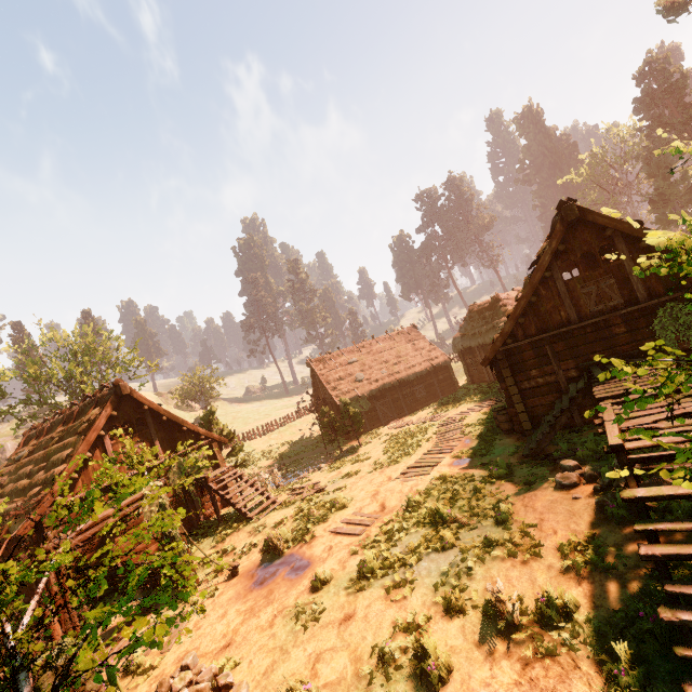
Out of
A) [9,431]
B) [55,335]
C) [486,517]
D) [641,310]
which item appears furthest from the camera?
[9,431]

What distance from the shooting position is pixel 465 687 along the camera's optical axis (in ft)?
16.9

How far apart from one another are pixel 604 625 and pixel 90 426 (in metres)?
18.3

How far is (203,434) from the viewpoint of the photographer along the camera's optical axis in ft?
62.8

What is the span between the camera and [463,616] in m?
6.36

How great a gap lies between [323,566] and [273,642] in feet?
8.00

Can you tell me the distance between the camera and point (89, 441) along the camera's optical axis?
48.4ft

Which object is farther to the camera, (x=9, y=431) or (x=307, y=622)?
(x=9, y=431)

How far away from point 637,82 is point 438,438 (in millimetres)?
54134

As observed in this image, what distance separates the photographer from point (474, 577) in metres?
7.17

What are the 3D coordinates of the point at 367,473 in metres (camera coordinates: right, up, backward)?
(1.02, -6.12, -16.67)

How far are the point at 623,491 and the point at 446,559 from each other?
426 cm

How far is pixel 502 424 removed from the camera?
15.0 meters

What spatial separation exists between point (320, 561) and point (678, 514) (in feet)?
27.1

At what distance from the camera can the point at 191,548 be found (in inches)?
567

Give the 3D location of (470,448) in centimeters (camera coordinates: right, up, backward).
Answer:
(540, -442, -1495)

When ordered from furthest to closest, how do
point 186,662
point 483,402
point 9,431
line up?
point 9,431, point 483,402, point 186,662

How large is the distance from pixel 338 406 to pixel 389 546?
66.2ft

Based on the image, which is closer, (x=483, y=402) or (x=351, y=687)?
(x=351, y=687)

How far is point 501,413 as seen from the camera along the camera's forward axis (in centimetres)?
1519

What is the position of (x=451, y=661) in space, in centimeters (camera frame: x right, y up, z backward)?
(169, -505, -554)

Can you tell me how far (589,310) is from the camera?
1276 cm
